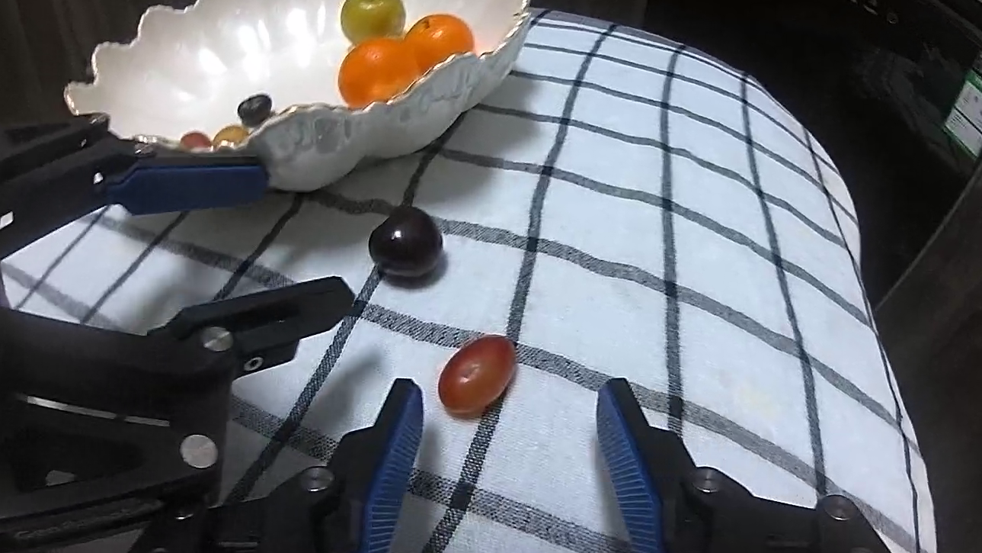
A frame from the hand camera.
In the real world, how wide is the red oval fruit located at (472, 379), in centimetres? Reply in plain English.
The true width of the red oval fruit located at (472, 379) is 1.9 centimetres.
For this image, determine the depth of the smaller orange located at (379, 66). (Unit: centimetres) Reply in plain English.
The distance from the camera to the smaller orange located at (379, 66) is 22.2 centimetres.
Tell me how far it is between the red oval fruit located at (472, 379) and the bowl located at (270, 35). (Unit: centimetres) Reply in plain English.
As the crow flies, the red oval fruit located at (472, 379) to the bowl located at (270, 35) is 32.5 centimetres.
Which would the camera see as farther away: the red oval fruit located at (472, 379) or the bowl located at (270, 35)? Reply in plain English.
Of the red oval fruit located at (472, 379) and the bowl located at (270, 35), the one farther from the camera is the bowl.
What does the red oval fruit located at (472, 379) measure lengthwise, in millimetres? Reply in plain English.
In real life, the red oval fruit located at (472, 379) is about 29 millimetres long.
